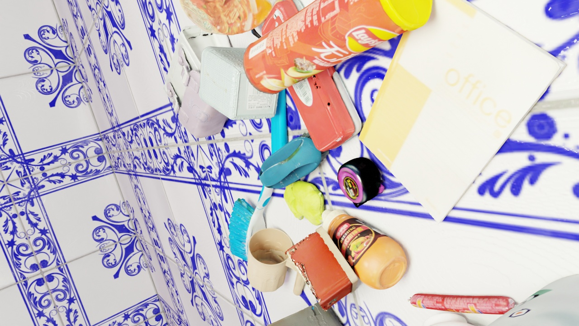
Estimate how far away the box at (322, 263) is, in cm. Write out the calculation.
Edge pixels: (303, 239), (343, 297)
Actual size across the line of sight ≈ 10.2 cm
Apparent size = √((343 - 303)² + (297 - 239)²) = 70 px
Focal length ≈ 420 px
Depth = focal length × actual size / apparent size = 420 × 10.2 / 70 = 61.2 cm
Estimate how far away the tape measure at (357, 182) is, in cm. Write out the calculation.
Edge pixels: (349, 160), (372, 199)
Actual size across the line of sight ≈ 5.7 cm
Apparent size = √((372 - 349)² + (199 - 160)²) = 45 px
Depth = focal length × actual size / apparent size = 420 × 5.7 / 45 = 53.2 cm
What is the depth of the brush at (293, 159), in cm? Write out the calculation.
Edge pixels: (262, 184), (315, 146)
Actual size across the line of sight ≈ 9.7 cm
Apparent size = √((315 - 262)² + (184 - 146)²) = 65 px
Depth = focal length × actual size / apparent size = 420 × 9.7 / 65 = 62.7 cm
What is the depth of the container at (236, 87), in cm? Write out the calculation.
Edge pixels: (198, 94), (278, 94)
Actual size across the line of sight ≈ 12.1 cm
Apparent size = 278 - 198 = 80 px
Depth = focal length × actual size / apparent size = 420 × 12.1 / 80 = 63.5 cm
